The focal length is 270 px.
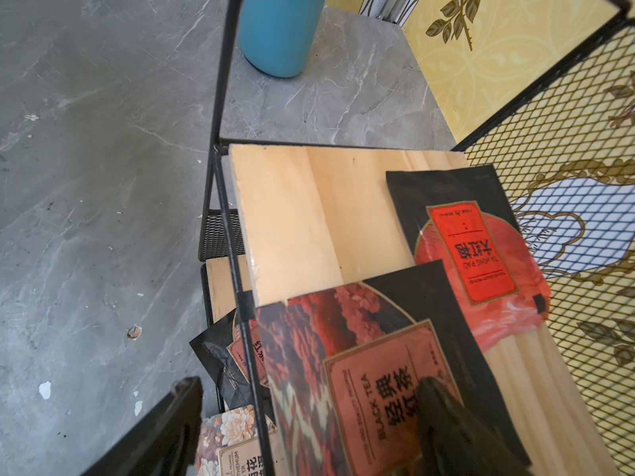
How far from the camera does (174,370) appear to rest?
0.209 m

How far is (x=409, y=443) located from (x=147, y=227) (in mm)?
251

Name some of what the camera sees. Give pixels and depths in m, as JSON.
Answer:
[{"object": "black-tea sachet", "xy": [368, 371], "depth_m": 0.094}]

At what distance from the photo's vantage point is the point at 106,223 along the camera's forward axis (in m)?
0.226

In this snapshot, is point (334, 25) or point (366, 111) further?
point (334, 25)

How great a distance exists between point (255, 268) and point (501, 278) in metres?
0.123

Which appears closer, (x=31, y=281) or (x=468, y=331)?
(x=468, y=331)

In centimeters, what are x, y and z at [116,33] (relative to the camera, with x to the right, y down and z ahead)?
(-23.5, -22.2, 30.0)

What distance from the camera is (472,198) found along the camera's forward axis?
0.509 ft

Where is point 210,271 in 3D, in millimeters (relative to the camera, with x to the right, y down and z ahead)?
(-96, 28, 236)

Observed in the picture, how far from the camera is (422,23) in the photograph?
55.3 cm

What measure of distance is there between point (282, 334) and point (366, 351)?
3.1 cm

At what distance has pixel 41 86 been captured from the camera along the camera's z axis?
24.5 centimetres

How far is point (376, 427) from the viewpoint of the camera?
8.7cm

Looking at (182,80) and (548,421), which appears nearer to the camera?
(548,421)

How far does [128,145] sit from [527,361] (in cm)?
34.7

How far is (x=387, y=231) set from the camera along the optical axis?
0.415 ft

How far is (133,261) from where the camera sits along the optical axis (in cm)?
22.5
